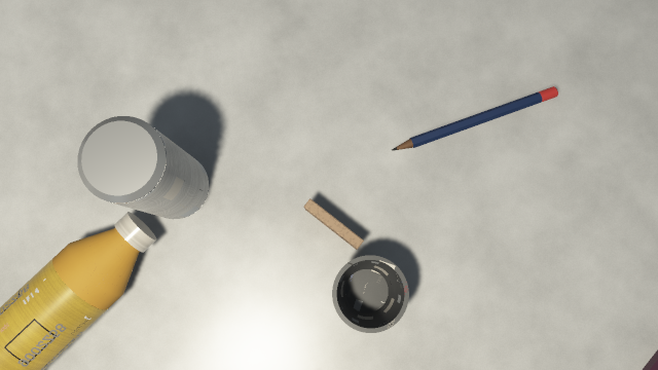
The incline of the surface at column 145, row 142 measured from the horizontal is 0 deg.
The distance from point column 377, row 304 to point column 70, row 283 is 22.6 centimetres.
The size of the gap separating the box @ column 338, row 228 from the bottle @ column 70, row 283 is 11.4 centimetres.
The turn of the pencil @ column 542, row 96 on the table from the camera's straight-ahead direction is 75 deg.
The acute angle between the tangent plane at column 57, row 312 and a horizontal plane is 22 deg.
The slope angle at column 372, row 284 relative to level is 0 deg.
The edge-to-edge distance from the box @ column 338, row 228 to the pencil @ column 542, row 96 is 7.2 centimetres.
